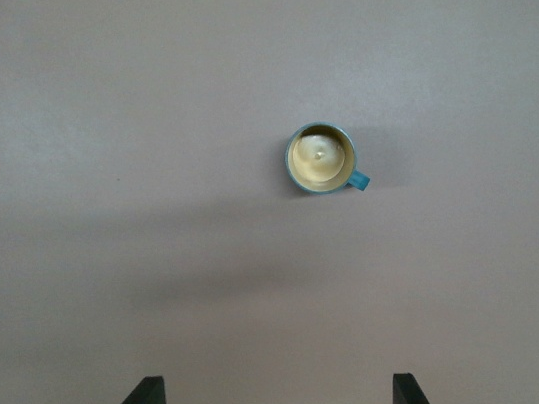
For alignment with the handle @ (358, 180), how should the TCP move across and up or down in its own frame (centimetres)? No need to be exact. right by 8 centimetres / up by 10 centimetres
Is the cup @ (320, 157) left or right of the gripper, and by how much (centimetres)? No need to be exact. right by 3 centimetres
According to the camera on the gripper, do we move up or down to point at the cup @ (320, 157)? up
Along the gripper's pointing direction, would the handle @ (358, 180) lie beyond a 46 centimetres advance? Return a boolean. false
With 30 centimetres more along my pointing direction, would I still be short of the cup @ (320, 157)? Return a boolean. true
